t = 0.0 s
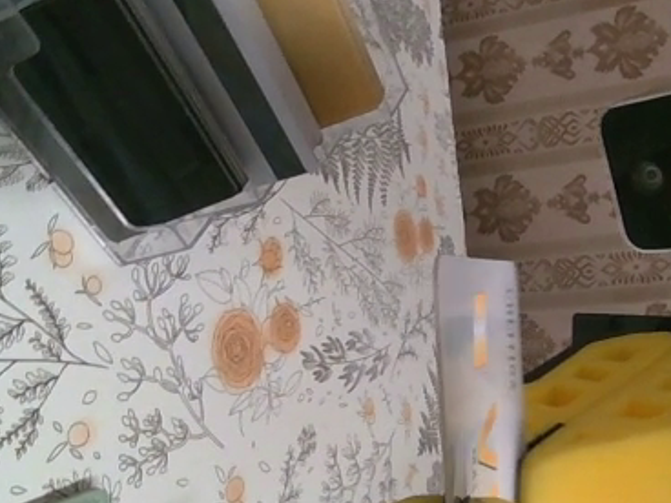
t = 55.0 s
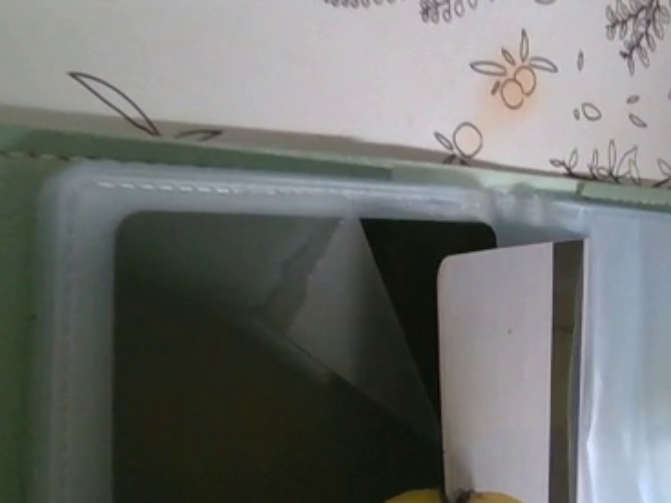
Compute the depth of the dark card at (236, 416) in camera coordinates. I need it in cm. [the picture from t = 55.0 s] 9.6 cm
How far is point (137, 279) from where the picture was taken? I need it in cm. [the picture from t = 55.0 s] 8.9 cm
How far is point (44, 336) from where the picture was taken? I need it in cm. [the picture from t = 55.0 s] 8.5 cm
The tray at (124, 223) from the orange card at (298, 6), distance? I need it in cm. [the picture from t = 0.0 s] 10.3 cm
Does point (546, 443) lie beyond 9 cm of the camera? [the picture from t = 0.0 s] Yes
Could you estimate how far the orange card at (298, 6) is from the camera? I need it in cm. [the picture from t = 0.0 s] 26.1 cm
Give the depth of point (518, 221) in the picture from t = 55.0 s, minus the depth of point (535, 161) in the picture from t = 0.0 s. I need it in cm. -56.9 cm
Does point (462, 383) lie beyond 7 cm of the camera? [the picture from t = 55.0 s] Yes
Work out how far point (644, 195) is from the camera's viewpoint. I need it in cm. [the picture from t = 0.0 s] 18.1 cm
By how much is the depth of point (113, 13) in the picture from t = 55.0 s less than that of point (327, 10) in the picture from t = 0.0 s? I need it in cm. 17.6 cm
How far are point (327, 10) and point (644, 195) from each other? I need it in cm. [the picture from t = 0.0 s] 13.9 cm
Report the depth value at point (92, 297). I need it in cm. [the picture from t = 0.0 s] 28.1 cm
